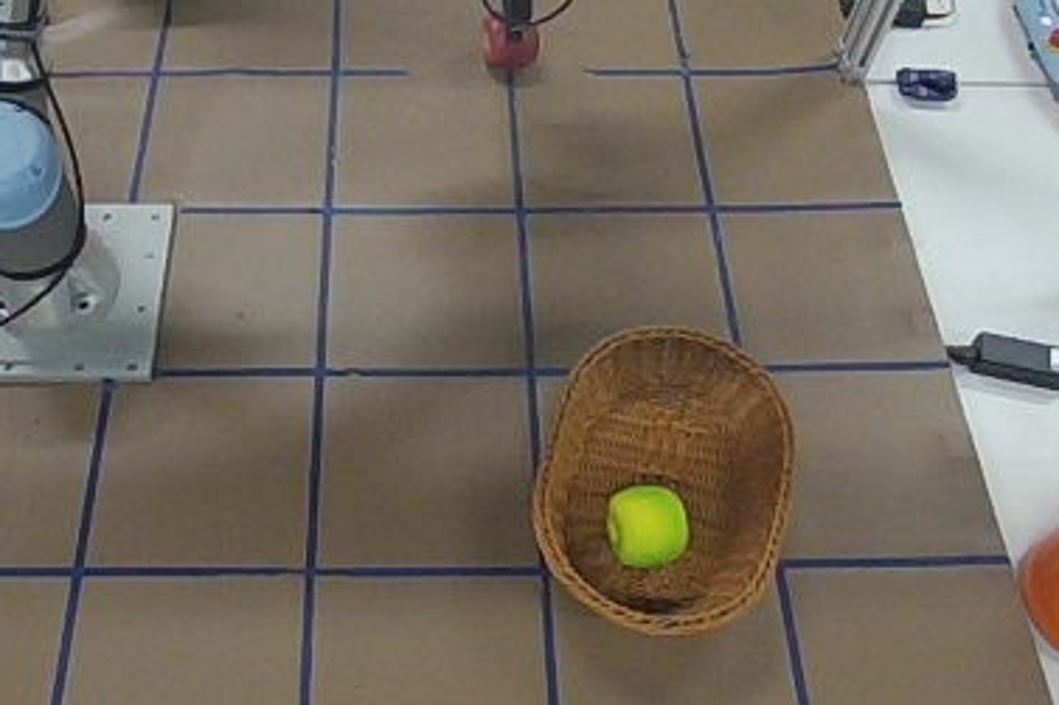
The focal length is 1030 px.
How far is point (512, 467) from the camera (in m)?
1.11
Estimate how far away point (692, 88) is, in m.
1.40
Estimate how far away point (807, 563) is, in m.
1.06
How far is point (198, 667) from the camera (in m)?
1.02
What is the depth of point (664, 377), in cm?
115.2
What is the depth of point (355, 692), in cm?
100.2
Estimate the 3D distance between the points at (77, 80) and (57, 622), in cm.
77.3
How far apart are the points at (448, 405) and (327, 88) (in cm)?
52.7
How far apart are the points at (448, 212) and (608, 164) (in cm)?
22.2
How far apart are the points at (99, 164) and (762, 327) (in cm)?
85.9
